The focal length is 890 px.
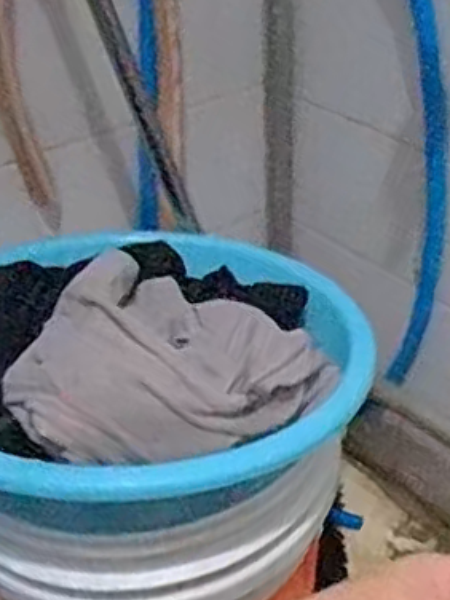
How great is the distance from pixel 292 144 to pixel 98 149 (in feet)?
0.69

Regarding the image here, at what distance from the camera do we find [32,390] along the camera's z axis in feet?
1.78

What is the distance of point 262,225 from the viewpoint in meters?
1.01

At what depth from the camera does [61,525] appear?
0.57 metres

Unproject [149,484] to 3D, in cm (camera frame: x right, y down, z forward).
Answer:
(-4.3, 10.7, 52.4)

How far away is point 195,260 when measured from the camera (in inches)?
30.09

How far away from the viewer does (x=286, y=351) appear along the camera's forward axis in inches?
23.51

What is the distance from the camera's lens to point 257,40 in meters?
0.89

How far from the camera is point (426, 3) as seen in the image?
2.354 ft

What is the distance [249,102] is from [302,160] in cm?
8.2

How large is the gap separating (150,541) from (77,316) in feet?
0.51

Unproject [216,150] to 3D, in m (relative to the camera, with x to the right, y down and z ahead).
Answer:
(-0.008, -0.154, 0.931)

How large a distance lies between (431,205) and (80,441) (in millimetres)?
429

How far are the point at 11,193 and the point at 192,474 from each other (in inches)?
15.67

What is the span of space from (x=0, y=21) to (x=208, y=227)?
0.31 m

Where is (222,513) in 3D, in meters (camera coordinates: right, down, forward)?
(-0.001, 0.137, 0.576)

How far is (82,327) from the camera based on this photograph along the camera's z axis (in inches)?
21.62

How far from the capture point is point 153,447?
1.720 ft
